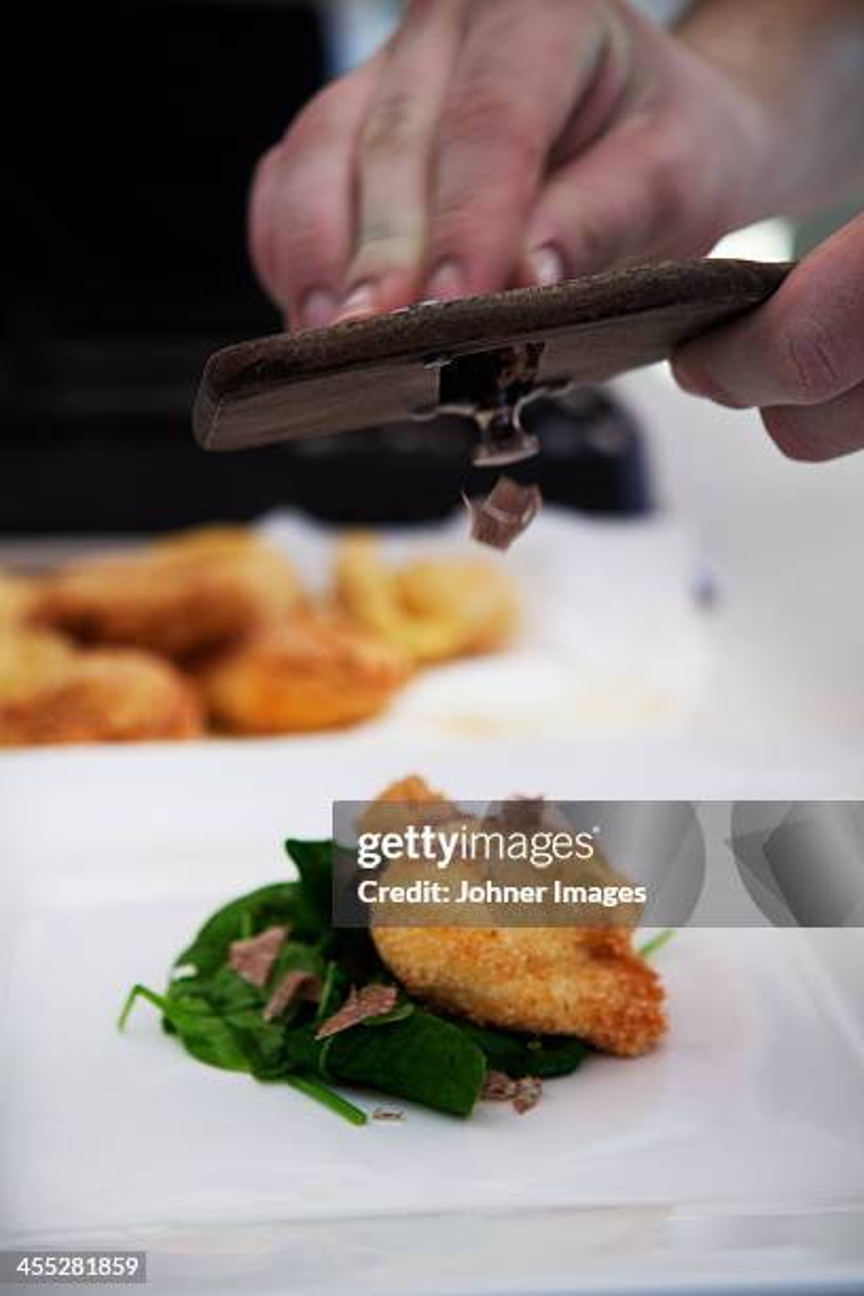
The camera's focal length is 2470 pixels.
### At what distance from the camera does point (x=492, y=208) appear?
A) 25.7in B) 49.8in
A

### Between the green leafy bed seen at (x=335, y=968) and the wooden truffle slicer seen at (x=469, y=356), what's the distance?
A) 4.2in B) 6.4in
B

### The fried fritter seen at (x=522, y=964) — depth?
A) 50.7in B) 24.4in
B

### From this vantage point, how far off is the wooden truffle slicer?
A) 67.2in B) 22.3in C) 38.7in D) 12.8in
B

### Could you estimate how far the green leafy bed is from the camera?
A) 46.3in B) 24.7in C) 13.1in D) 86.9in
B

